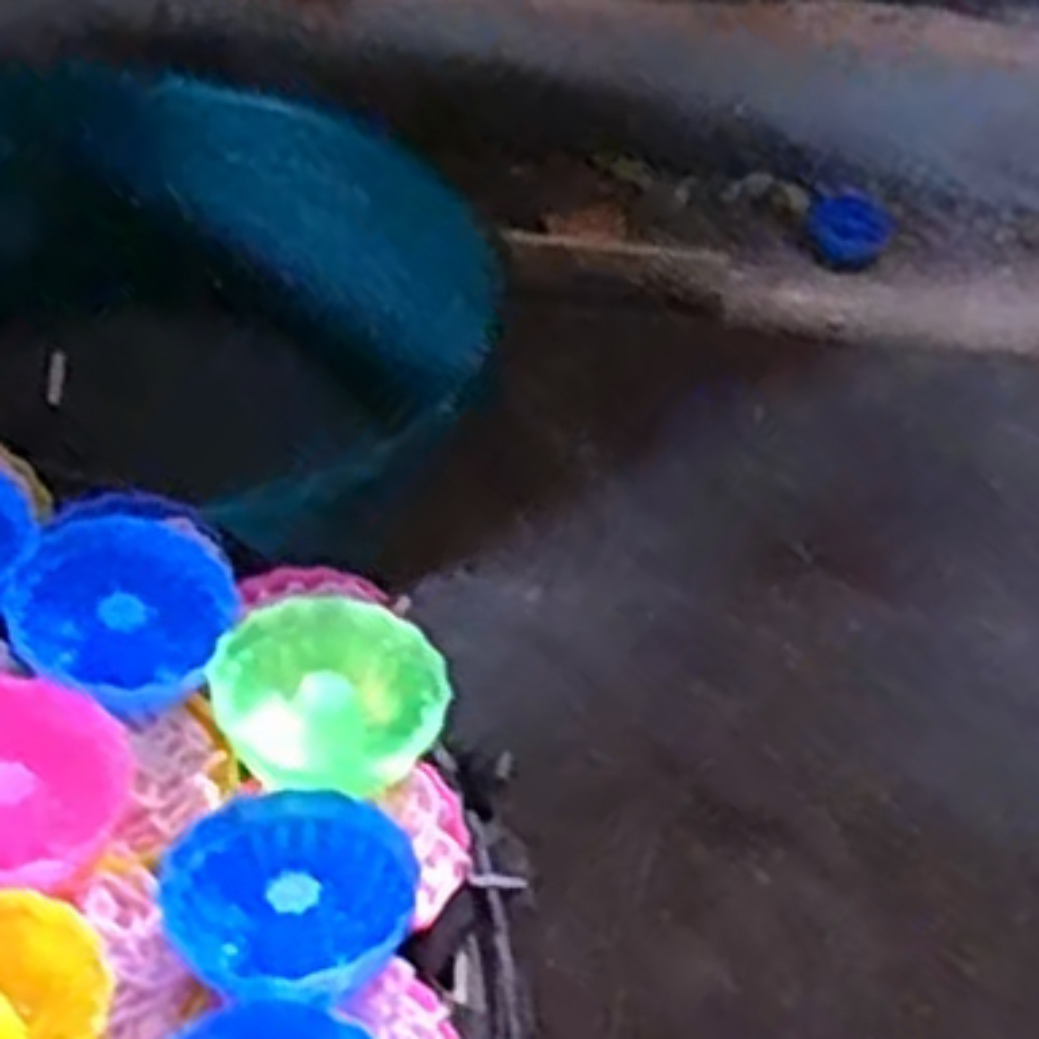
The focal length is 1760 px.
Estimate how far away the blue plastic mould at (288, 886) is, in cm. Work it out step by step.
Opposite edges: (157, 899), (417, 899)
Physical size ≈ 6.4 cm
Size in the image = 417 − 157 = 260 px
Depth = focal length × physical size / size in the image = 1760 × 6.4 / 260 = 43.3 cm
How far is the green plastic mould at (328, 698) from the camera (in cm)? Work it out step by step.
Opposite edges: (206, 693), (453, 693)
Physical size ≈ 6.6 cm
Size in the image = 453 − 206 = 247 px
Depth = focal length × physical size / size in the image = 1760 × 6.6 / 247 = 47.0 cm
